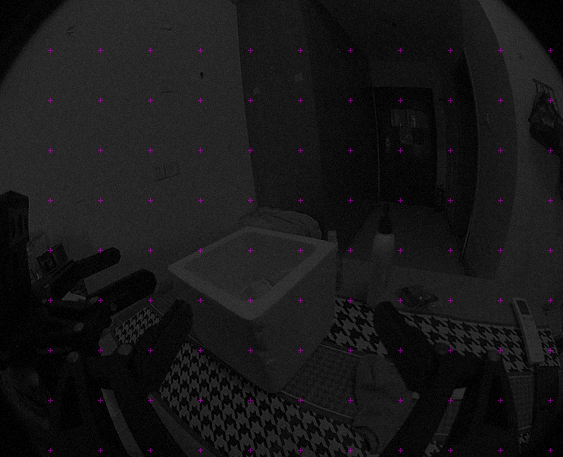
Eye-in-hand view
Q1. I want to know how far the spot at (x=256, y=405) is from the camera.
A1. I'd say 22.3 cm.

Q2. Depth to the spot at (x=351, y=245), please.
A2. Roughly 224.9 cm.

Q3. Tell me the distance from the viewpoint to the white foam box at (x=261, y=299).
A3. 20.4 cm.

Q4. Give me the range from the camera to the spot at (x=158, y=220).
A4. That's 111.4 cm.

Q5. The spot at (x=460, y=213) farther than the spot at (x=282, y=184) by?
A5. 36.6 cm behind.

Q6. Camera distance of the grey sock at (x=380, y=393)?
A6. Maybe 20.6 cm.

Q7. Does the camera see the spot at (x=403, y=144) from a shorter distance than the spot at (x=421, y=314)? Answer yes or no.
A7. No.

